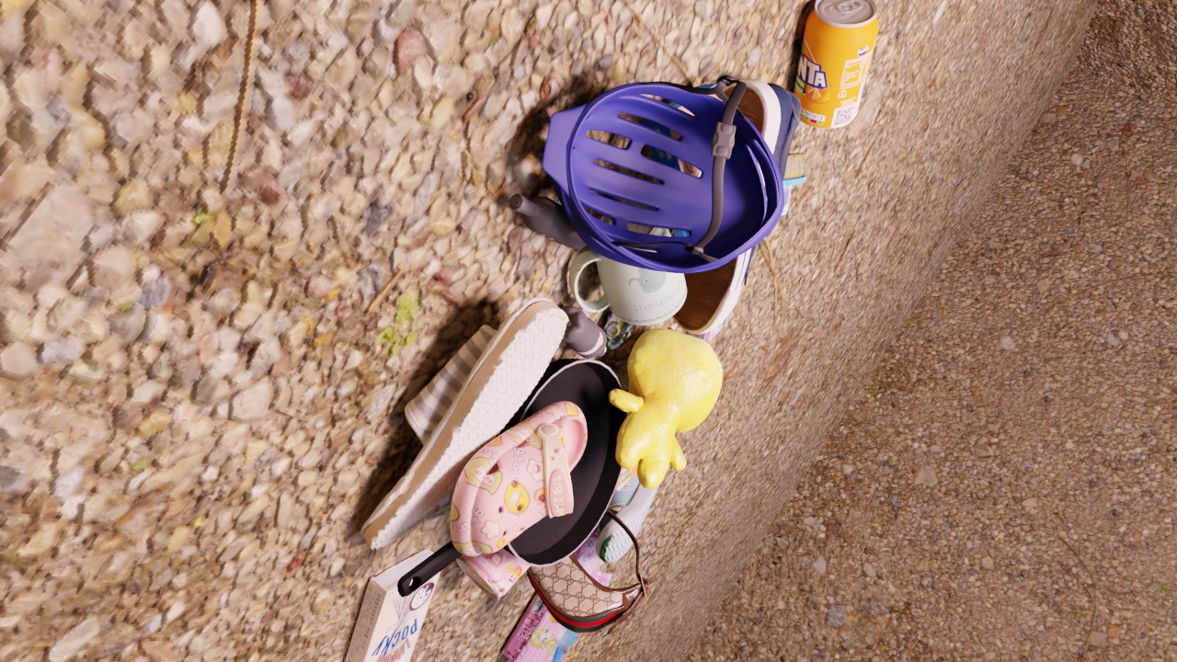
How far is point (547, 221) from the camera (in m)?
0.688
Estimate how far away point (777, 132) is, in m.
0.884
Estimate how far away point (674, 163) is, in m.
0.800
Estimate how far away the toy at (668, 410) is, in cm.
95.5
